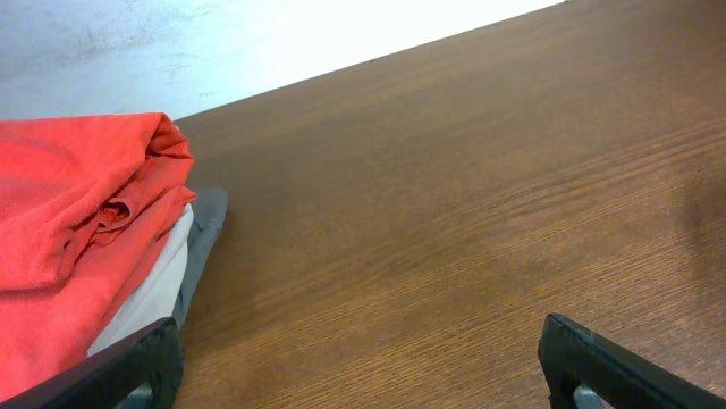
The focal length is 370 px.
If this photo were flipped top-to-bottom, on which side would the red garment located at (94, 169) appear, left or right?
Left
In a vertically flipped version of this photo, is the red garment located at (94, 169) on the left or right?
Left
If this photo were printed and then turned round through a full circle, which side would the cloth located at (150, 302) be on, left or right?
Left
